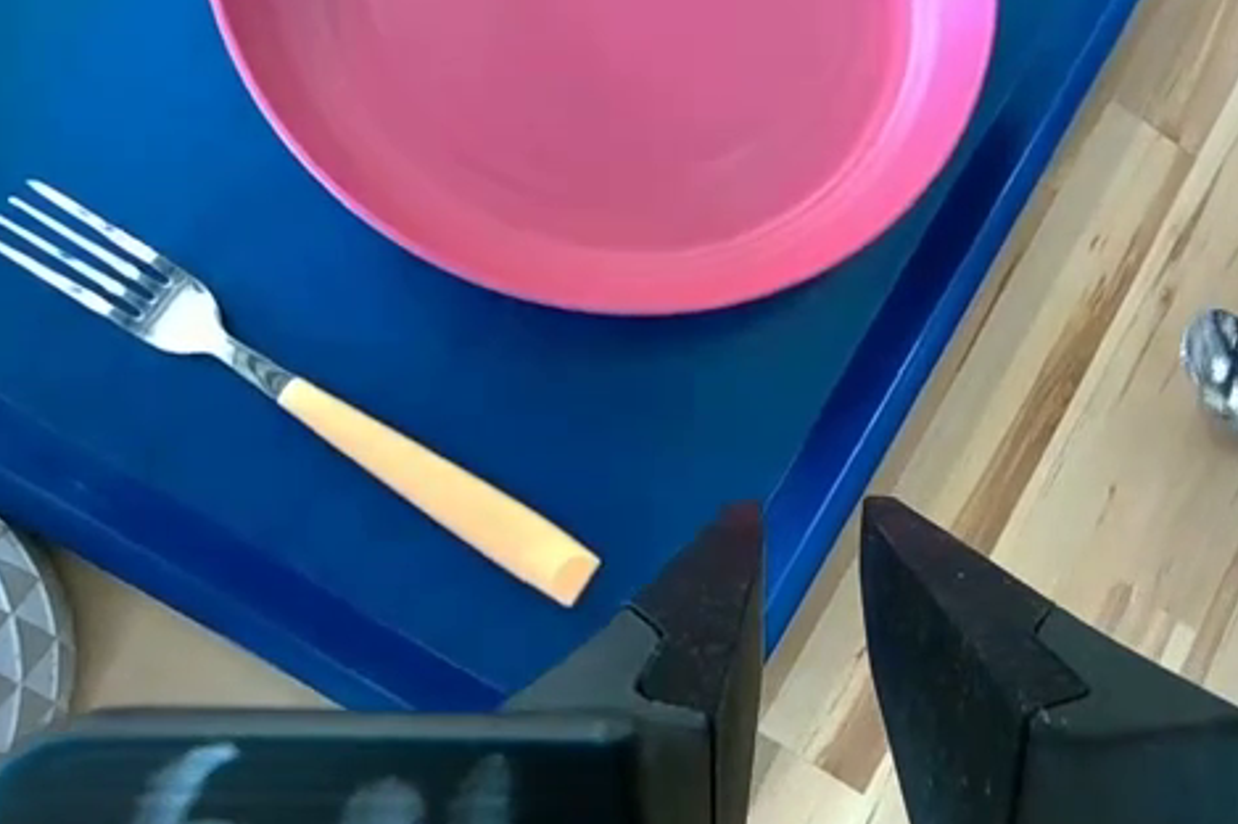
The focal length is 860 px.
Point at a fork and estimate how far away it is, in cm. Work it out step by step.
Position in the image: (106, 268)
Opposite edges: (17, 214), (592, 574)
Span in the image = sqrt((592 - 17)^2 + (574 - 214)^2) = 678 px
True span: about 20.8 cm
Distance = focal length * true span / span in the image = 860 * 20.8 / 678 = 26.4 cm
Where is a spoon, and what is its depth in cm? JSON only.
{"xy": [1226, 347], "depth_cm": 32.5}
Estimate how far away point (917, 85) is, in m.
0.301
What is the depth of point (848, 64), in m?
0.309
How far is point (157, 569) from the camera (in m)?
0.239
